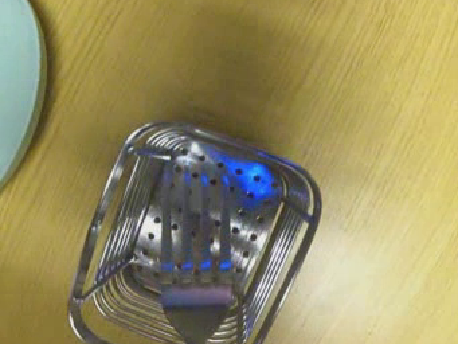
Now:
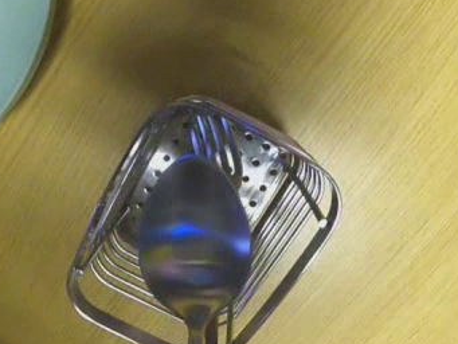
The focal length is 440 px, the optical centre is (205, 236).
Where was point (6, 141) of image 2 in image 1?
[14, 202]
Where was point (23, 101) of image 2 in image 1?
[26, 162]
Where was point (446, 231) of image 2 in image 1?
[456, 241]
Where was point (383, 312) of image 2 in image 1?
[409, 334]
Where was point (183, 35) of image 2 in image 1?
[166, 86]
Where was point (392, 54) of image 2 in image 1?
[364, 75]
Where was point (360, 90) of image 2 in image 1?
[340, 114]
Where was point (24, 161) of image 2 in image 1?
[33, 220]
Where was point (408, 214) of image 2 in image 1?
[413, 228]
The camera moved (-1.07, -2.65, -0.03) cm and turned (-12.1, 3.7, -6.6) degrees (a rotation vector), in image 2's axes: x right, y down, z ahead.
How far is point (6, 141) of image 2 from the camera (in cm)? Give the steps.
Match in image 1: (14, 202)
Lens distortion: too large to triangulate
Depth by eye ≈ 23.6 cm
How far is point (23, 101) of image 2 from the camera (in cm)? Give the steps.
Match in image 1: (26, 162)
Lens distortion: too large to triangulate
Depth by eye ≈ 22.6 cm
